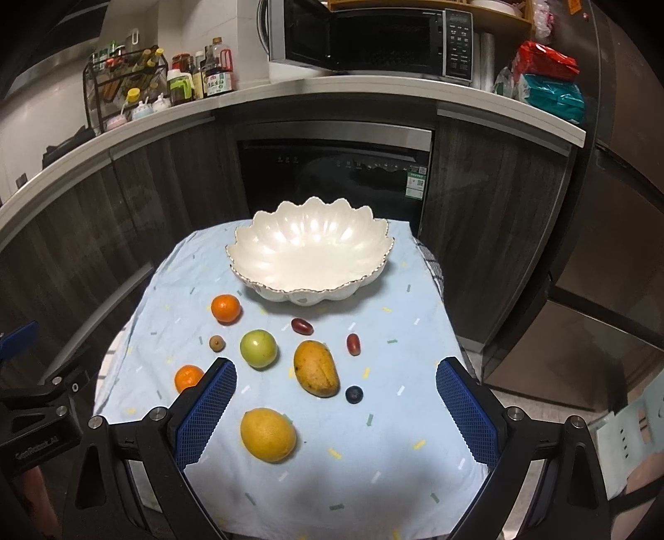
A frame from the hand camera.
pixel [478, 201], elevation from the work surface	81 mm
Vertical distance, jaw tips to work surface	175 mm
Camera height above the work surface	290 mm
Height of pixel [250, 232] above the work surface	49 mm
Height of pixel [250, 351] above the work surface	32 mm
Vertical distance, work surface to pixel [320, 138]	171 mm
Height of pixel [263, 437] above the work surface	45 mm
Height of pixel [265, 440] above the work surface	45 mm
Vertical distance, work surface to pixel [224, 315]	20 mm
